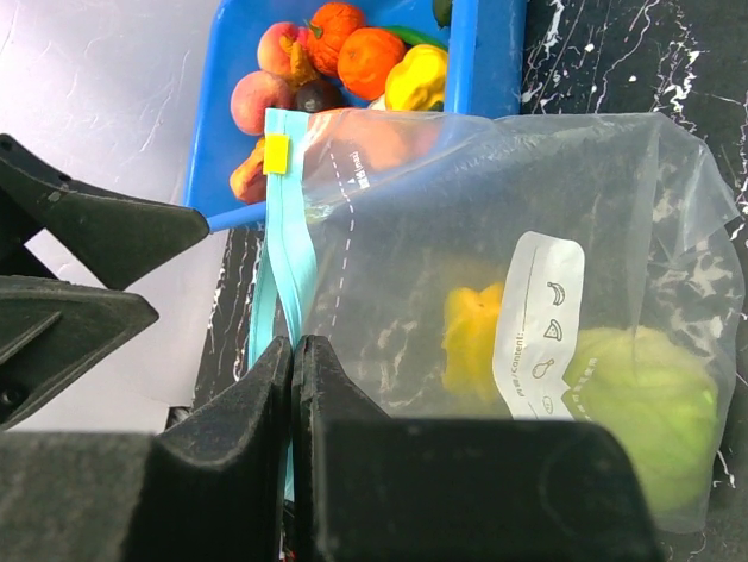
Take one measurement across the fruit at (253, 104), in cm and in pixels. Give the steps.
Real size ≈ 7.2 cm
Opposite edges: (236, 121), (282, 77)
Size in the image = √((282 − 236)² + (121 − 77)²) = 64 px
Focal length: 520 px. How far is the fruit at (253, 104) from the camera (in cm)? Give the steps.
Distance = focal length × real size ÷ size in the image = 520 × 7.2 ÷ 64 = 58.5 cm
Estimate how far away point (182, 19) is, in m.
0.721
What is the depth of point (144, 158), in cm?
71.8
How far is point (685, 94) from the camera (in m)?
0.339
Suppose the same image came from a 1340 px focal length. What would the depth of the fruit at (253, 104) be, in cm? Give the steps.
Distance = focal length × real size ÷ size in the image = 1340 × 7.2 ÷ 64 = 150.8 cm
